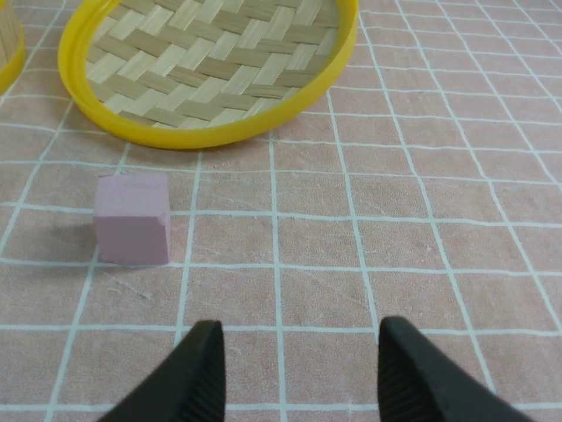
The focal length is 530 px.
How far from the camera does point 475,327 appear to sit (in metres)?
0.266

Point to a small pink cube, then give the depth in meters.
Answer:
[133, 218], 0.260 meters

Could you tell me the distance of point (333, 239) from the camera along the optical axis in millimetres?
306

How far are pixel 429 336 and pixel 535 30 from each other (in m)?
0.422

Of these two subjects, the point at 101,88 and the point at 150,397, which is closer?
the point at 150,397

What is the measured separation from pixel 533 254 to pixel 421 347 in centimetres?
23.9

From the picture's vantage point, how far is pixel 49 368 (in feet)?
0.769

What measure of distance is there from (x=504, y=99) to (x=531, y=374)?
262 millimetres

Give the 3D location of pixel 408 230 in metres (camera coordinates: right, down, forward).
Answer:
(0.076, 0.011, 0.316)

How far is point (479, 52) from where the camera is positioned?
502mm

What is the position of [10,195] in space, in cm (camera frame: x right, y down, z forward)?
(-16.0, -0.9, 31.6)

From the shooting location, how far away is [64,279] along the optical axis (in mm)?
272

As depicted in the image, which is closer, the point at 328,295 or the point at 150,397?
the point at 150,397

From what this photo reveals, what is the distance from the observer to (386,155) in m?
0.371

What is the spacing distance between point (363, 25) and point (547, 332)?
36.5 centimetres

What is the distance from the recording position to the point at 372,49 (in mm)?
495

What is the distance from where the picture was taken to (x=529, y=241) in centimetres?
31.5

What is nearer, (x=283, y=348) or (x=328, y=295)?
(x=283, y=348)
